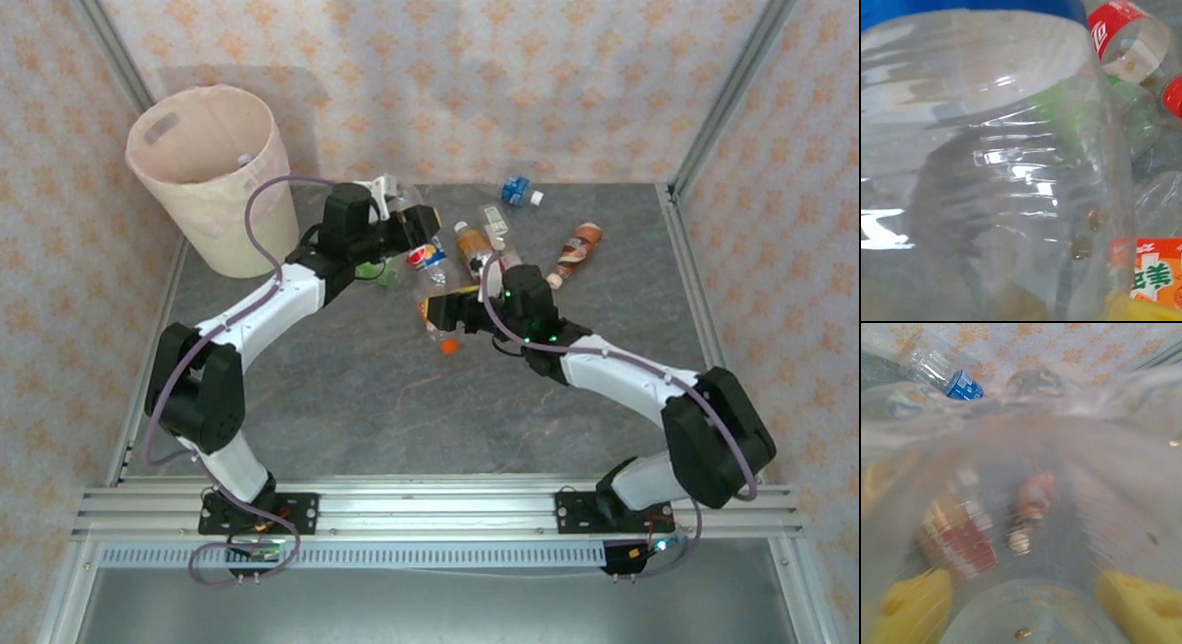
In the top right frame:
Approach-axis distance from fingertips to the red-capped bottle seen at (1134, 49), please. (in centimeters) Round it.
24 centimeters
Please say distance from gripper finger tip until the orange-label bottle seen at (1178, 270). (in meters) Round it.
0.14 meters
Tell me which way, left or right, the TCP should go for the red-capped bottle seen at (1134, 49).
right
